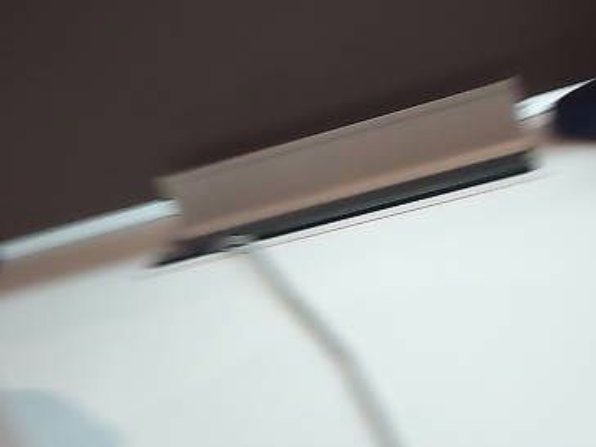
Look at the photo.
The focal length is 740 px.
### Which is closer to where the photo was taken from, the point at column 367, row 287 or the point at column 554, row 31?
Of the point at column 367, row 287 and the point at column 554, row 31, the camera is closer to the point at column 367, row 287.

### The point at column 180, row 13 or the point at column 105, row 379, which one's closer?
Of the point at column 105, row 379 and the point at column 180, row 13, the one in front from the camera's view is the point at column 105, row 379.

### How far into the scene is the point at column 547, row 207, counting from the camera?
The point at column 547, row 207 sits 533mm from the camera.

